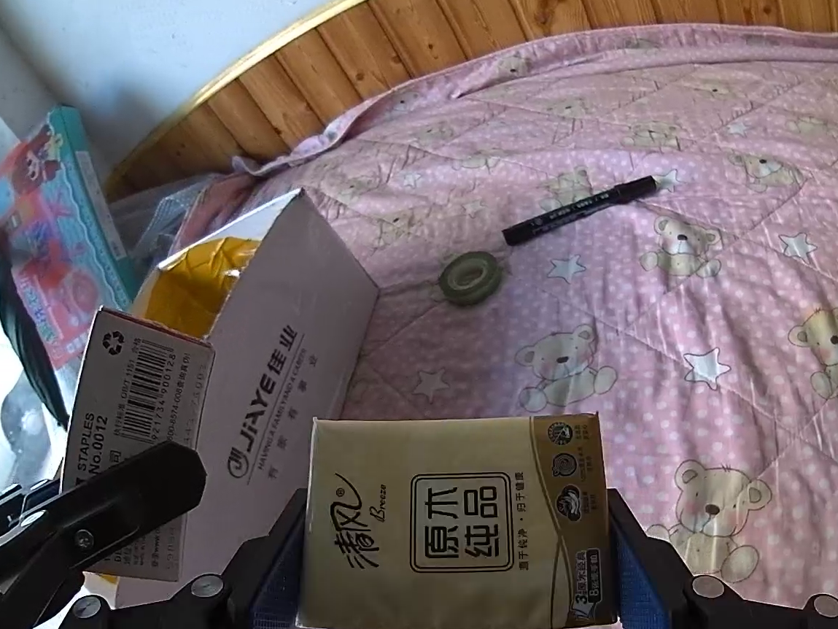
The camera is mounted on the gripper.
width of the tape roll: 49mm
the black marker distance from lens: 316mm
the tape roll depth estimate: 345mm
